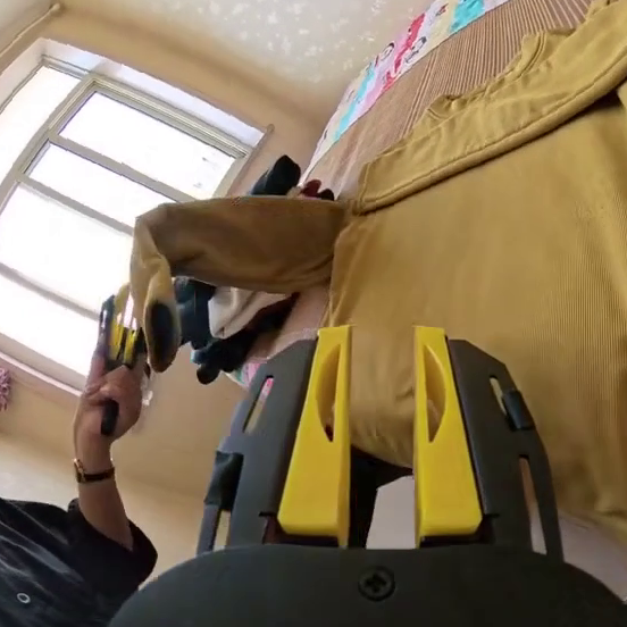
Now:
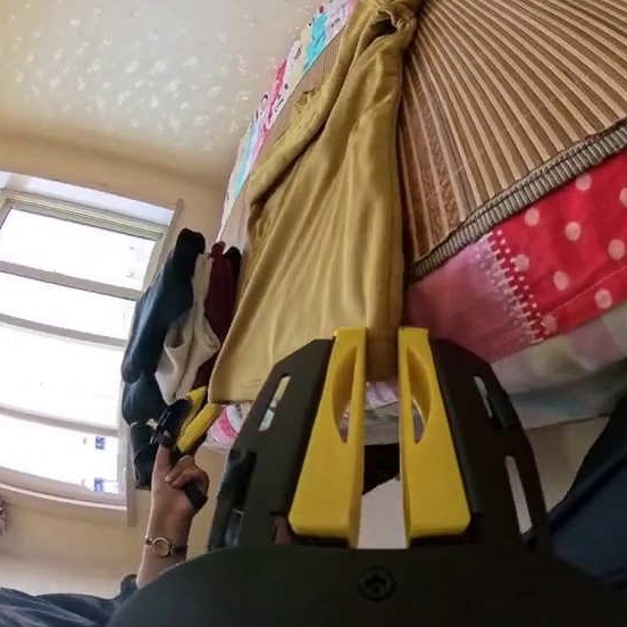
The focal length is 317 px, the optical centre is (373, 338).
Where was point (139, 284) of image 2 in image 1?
[205, 196]
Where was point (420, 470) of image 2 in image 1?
moved
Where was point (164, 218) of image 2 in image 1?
[251, 138]
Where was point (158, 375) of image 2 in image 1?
[211, 303]
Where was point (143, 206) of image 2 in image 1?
[232, 121]
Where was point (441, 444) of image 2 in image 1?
moved
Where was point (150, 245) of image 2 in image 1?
[228, 162]
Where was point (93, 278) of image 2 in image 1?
[163, 179]
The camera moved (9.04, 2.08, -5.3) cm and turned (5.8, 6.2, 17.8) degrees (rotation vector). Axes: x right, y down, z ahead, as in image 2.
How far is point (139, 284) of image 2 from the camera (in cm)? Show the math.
In image 1: (205, 196)
Lens distortion: too large to triangulate
Estimated depth: about 155.7 cm
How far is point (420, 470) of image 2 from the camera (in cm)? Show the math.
In image 1: it moved, so can't triangulate
Estimated depth: about 7.0 cm
